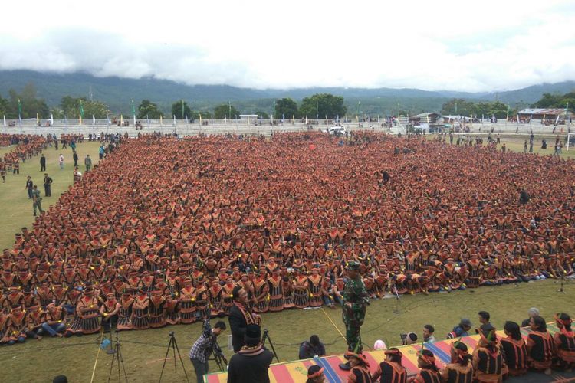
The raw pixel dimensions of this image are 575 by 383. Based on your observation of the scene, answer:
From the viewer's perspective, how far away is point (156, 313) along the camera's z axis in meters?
10.3

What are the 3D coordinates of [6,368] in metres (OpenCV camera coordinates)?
(-5.42, 3.41, 8.55)

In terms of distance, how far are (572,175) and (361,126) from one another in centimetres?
3461

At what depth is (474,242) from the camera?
49.2 feet

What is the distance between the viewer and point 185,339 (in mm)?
9711

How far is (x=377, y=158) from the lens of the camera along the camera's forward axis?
33.2m

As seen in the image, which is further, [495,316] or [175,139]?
[175,139]

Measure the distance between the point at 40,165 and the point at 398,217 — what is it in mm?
27052

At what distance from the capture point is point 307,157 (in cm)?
3344

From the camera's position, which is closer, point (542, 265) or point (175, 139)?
point (542, 265)

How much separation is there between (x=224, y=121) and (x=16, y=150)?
88.6ft

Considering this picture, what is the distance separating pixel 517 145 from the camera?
47281mm

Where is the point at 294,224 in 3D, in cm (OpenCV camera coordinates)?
(24, 120, 1631)

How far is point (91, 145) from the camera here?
138ft

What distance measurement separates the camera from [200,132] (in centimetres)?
5234

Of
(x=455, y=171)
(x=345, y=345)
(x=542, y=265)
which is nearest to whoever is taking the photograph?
(x=345, y=345)

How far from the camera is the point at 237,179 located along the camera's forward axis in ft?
81.1

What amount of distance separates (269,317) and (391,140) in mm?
34856

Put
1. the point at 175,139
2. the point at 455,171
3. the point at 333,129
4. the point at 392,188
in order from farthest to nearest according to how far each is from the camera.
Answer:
the point at 333,129, the point at 175,139, the point at 455,171, the point at 392,188

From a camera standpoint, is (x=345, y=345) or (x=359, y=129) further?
(x=359, y=129)

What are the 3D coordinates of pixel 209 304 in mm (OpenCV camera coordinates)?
(-1883, 2737, 10727)

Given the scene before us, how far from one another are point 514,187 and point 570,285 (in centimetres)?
1184

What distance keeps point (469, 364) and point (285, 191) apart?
16.4m
